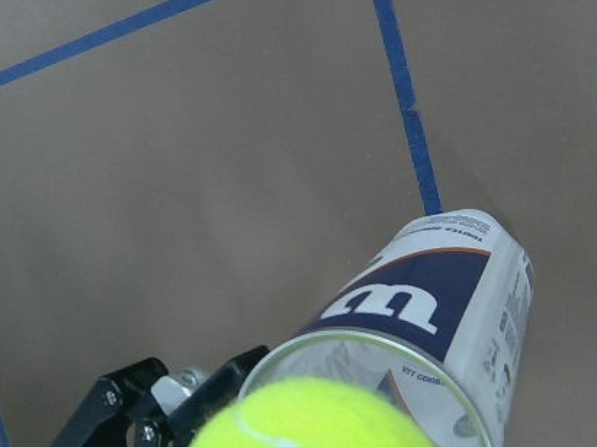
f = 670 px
I need the actual distance from the surface at (267, 83) to the surface at (517, 408), not the on-screen one. (in centimeters) Leave out the unit. 23.7
So how far away from us is the surface at (267, 83) in this picture (centimeters)? Leave out the unit. 40.5
Which of these two is further from the camera: the surface at (493, 105), the surface at (257, 270)? surface at (257, 270)
Is the camera closer to the surface at (60, 264) than to the surface at (517, 408)? Write 1 for yes and 0 for no. 0
How far away does the surface at (469, 176) sit from the point where this was shot (centimeters)? Leave out the unit. 37.3
Could you estimate how far the surface at (375, 0) is from the camera (centimeters)? Leave out the unit. 37.2
Distance of the surface at (60, 264) relative to the surface at (469, 176) (centimeters)? Leave out the unit. 30.6
how far apart the surface at (493, 105) and the surface at (257, 270)
(in centimeters) Leave out the unit. 17.6
